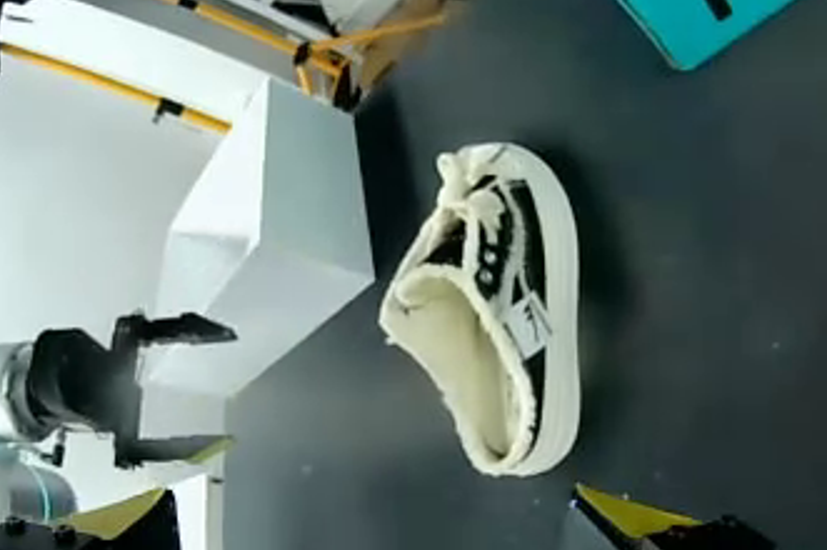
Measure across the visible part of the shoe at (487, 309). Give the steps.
Real size ≈ 14.2 cm
Edges: (380, 312), (578, 308)
Apparent size = √((578 - 380)² + (312 - 308)²) = 198 px
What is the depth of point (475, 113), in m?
0.506
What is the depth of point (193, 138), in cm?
206.8
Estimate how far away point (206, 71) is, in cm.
213.7
